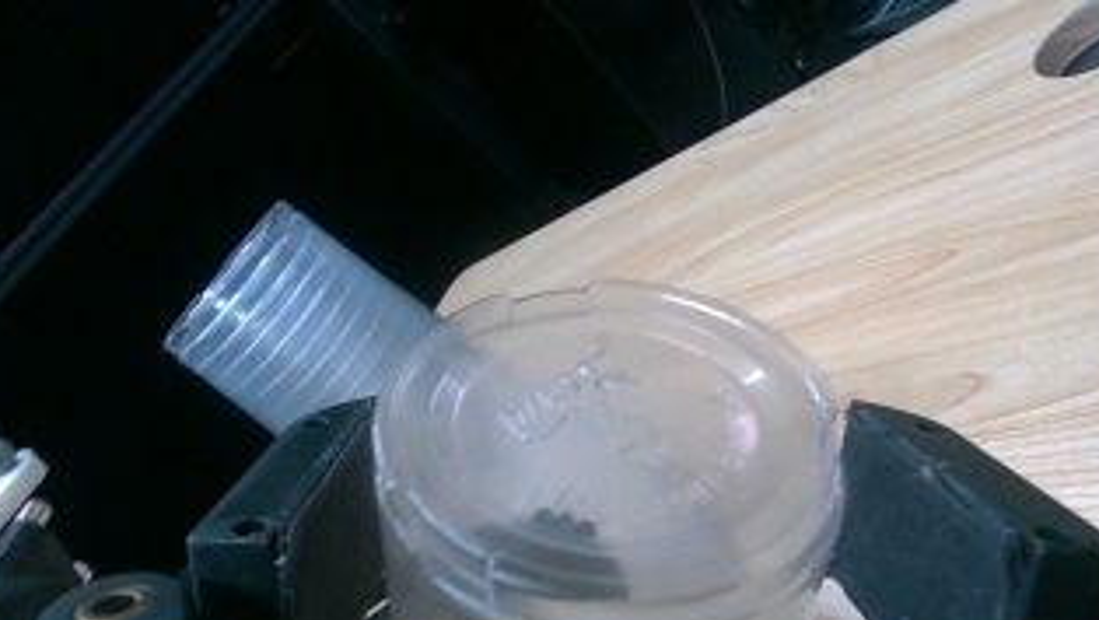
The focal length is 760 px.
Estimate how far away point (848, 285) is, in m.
0.309
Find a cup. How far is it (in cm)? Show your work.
Position in the image: (295, 334)
Edges: (238, 404), (356, 261)
Apparent span = √((356 - 238)² + (404 - 261)²) = 185 px
True span ≈ 4.7 cm
Depth = focal length · true span / apparent span = 760 · 4.7 / 185 = 19.3 cm
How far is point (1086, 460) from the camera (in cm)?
19.6
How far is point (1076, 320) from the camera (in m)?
0.222
